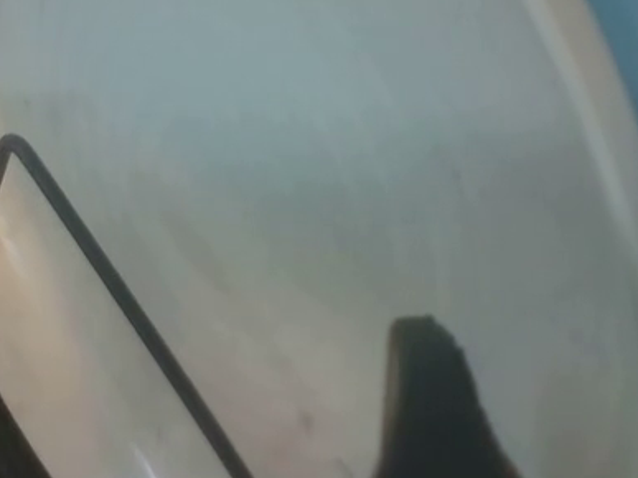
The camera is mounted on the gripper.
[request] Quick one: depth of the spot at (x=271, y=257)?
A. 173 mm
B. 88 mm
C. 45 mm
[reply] A. 173 mm
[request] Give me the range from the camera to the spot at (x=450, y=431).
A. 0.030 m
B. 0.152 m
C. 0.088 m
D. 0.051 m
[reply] C. 0.088 m
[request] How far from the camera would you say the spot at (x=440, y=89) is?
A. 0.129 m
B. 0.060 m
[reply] A. 0.129 m
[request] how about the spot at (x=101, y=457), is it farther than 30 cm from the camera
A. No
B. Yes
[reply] A. No
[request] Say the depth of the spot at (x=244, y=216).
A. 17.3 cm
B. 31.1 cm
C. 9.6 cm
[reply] A. 17.3 cm
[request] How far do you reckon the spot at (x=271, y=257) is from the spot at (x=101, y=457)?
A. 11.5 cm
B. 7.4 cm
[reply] B. 7.4 cm
